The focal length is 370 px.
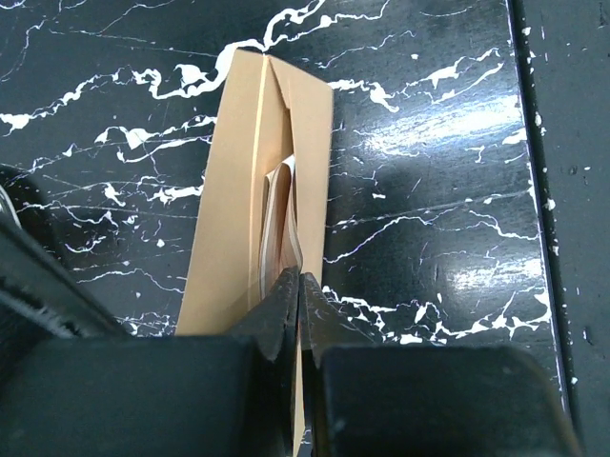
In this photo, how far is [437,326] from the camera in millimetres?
246

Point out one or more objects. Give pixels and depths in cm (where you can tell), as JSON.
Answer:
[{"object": "pale folded letter", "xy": [283, 214]}, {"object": "tan envelope", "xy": [230, 190], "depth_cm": 15.6}]

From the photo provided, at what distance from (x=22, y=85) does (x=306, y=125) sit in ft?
0.81

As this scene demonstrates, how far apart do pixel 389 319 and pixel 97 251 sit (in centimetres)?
23.2

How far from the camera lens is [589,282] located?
22.0 centimetres

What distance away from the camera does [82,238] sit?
0.30 metres

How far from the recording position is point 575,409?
23.5cm

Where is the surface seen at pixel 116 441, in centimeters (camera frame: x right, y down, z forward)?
(-1.5, 1.6, 2.9)

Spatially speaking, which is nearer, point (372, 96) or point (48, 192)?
point (372, 96)

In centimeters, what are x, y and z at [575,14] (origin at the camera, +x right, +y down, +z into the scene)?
(14.6, -11.8, 20.1)

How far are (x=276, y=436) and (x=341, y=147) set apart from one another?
0.646ft

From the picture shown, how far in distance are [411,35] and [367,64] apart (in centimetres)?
3.0

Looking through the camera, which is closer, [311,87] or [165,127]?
[311,87]

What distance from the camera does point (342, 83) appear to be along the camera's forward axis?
23.4 cm

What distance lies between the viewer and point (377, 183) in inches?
9.43

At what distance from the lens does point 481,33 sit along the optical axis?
213mm

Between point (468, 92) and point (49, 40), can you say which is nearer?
point (468, 92)

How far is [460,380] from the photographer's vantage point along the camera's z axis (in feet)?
0.10
